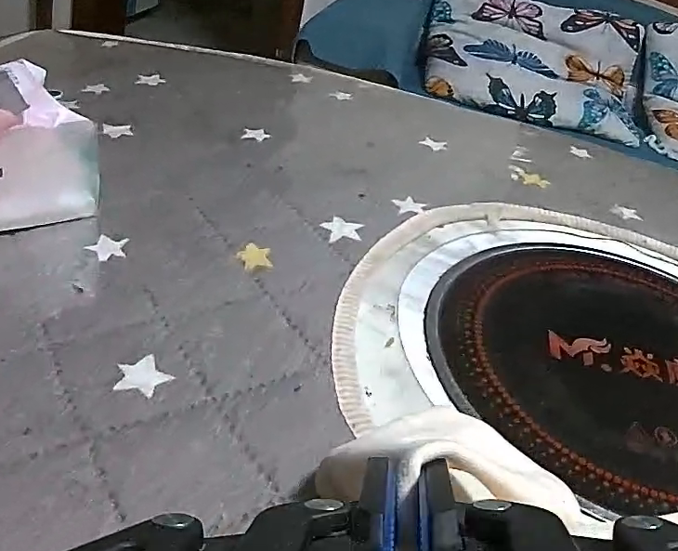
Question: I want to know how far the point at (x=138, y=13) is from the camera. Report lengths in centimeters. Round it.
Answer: about 324 cm

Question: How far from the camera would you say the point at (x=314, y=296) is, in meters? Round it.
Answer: about 0.33 m

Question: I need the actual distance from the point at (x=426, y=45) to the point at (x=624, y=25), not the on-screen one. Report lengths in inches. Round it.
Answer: about 24 in

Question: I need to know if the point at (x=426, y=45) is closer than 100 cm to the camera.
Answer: no

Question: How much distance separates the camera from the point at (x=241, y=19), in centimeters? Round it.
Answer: about 331 cm

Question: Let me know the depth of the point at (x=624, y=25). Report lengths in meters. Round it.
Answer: about 1.81 m

